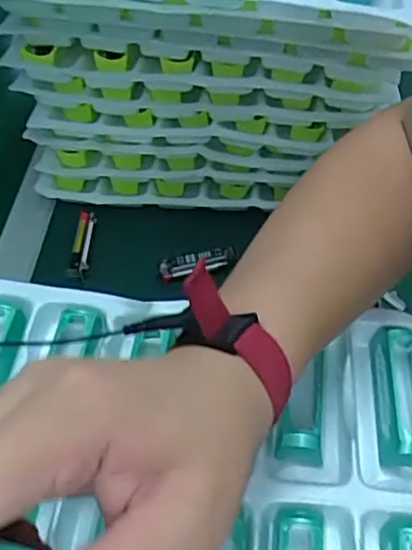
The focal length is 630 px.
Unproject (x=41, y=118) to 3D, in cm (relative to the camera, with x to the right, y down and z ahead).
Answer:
(-14.2, -13.5, 53.7)

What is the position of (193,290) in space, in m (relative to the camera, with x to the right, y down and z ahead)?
(-0.005, 0.006, 0.253)

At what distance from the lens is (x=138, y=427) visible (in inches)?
7.84

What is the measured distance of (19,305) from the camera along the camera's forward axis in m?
0.413

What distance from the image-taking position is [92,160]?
1.962 ft

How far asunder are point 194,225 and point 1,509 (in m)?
0.422

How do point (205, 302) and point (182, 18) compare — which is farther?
point (182, 18)

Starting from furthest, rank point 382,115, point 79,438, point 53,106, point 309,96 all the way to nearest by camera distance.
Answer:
point 53,106
point 309,96
point 382,115
point 79,438

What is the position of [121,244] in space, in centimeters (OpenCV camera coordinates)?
(-7.7, -2.8, 58.4)

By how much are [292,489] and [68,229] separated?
0.358 metres

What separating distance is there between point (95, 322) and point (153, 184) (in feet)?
0.702

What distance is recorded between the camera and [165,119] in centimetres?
52.8

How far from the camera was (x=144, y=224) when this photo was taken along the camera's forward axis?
0.588 meters

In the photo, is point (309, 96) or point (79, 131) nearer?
point (309, 96)

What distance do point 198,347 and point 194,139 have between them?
1.021 feet

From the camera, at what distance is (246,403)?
245mm

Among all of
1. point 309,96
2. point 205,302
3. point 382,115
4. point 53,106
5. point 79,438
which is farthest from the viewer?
point 53,106

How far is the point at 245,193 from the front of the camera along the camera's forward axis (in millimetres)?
590

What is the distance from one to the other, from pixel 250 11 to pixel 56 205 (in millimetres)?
287

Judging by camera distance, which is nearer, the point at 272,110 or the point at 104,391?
the point at 104,391

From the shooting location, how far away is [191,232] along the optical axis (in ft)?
1.924

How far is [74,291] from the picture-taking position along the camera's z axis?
42.1cm

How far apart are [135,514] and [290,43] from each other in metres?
0.337
